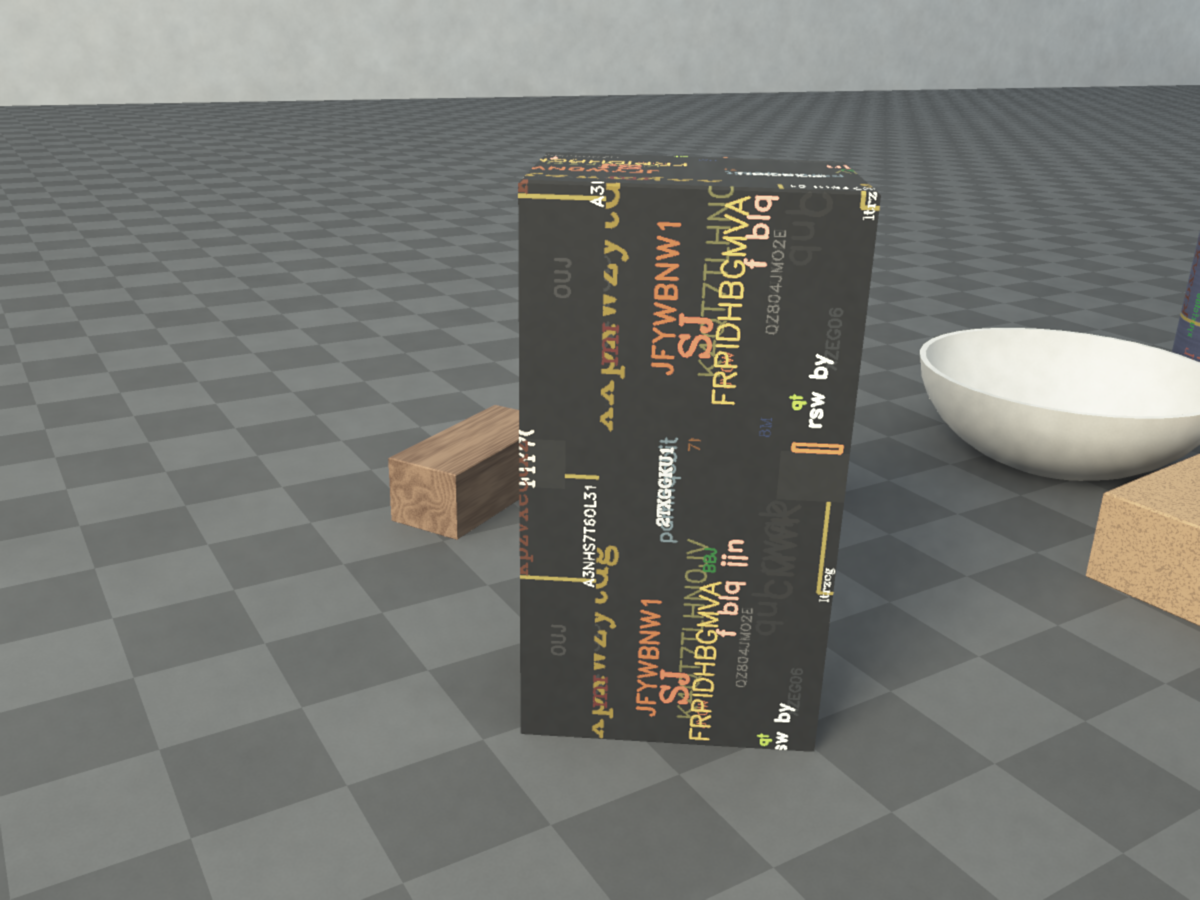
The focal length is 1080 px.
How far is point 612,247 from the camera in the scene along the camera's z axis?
11.10 inches

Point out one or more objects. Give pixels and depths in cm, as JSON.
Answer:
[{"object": "bowl", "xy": [1064, 385], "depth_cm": 61.8}, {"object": "block", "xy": [458, 475], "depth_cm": 45.6}]

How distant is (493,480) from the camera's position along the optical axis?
0.48 metres

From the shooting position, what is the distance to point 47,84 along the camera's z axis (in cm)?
231.1

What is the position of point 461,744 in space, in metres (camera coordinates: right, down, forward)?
(-0.043, 0.092, 0.337)

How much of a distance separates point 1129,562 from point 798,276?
237 mm

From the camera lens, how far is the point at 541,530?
31.4 centimetres

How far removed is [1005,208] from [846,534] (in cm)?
100.2

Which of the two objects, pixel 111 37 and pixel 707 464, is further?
pixel 111 37

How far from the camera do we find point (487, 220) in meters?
1.18

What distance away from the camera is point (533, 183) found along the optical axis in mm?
277

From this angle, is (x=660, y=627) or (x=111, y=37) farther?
(x=111, y=37)

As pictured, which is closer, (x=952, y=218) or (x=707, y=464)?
(x=707, y=464)

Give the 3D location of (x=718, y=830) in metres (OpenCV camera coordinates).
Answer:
(0.033, 0.107, 0.304)

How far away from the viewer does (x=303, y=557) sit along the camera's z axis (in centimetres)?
44.8

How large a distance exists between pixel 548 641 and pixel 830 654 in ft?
0.39

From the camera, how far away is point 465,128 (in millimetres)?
2080

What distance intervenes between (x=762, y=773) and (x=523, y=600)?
90 millimetres
